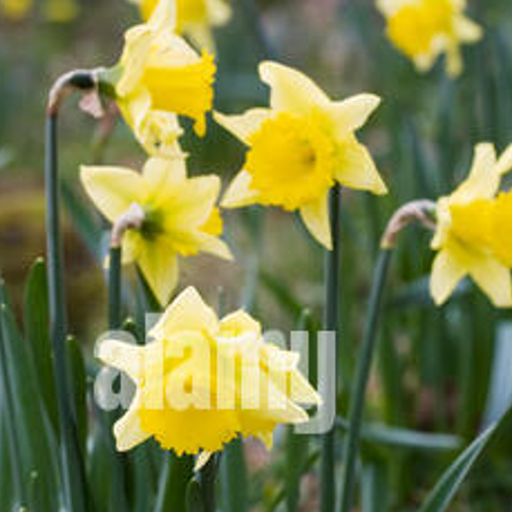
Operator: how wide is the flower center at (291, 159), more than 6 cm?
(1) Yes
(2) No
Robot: (2)
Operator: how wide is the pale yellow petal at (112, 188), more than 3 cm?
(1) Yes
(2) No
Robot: (2)
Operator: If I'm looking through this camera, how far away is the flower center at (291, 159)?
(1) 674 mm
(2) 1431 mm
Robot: (1)
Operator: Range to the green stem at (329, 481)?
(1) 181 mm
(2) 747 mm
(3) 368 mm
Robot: (2)
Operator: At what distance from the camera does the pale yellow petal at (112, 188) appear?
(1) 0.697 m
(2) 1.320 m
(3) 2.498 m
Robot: (1)
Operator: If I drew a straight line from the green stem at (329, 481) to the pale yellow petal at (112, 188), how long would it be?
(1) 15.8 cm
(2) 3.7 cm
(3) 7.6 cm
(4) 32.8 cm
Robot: (1)
